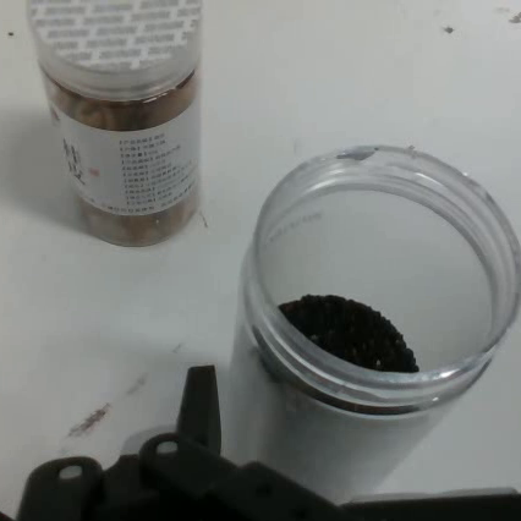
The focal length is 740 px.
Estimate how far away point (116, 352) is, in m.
0.336
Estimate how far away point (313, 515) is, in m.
0.106
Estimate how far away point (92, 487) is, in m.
0.124
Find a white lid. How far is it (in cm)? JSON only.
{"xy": [111, 49], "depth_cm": 26.3}
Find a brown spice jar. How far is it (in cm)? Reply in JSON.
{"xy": [127, 231], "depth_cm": 35.0}
